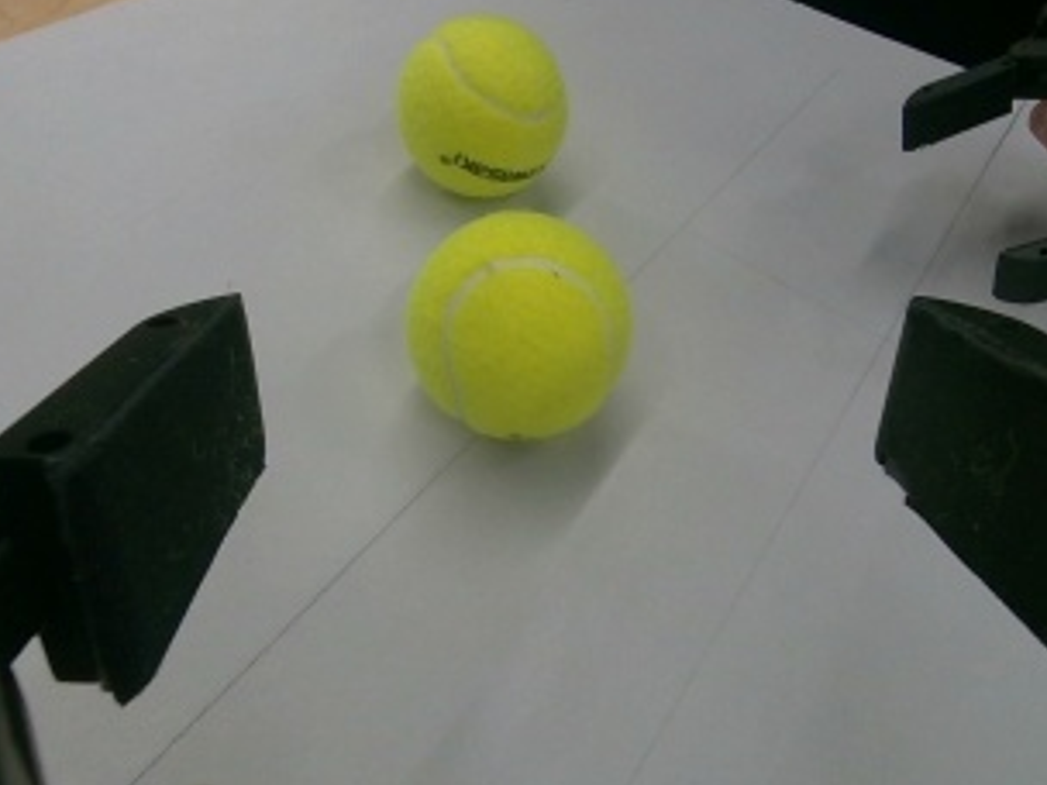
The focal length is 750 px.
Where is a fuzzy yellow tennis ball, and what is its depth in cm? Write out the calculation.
Location: (521, 297)
Endpoints: (418, 276), (619, 376)
Size in pixels = sqrt((619 - 418)**2 + (376 - 276)**2) = 225 px
Actual size ~ 6.2 cm
Distance from the camera = focal length * actual size / size in pixels = 750 * 6.2 / 225 = 20.7 cm
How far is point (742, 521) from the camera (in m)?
0.228
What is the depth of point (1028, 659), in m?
0.212
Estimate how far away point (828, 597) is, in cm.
21.6
